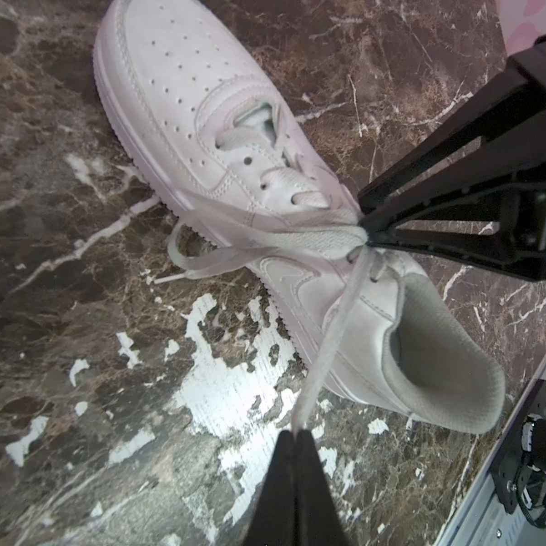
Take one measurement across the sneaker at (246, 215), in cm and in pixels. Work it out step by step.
Physical size ≈ 23.9 cm
Edges: (98, 31), (409, 416)
Size in pixels = √((409 - 98)² + (416 - 31)²) = 495 px
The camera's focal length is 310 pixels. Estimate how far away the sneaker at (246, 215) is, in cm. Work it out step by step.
Depth = focal length × physical size / size in pixels = 310 × 23.9 / 495 = 15.0 cm
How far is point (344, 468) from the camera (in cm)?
25.8
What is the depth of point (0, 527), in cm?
14.1
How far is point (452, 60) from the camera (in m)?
0.406
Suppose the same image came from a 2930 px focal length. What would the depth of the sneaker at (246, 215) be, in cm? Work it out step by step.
Depth = focal length × physical size / size in pixels = 2930 × 23.9 / 495 = 141.5 cm
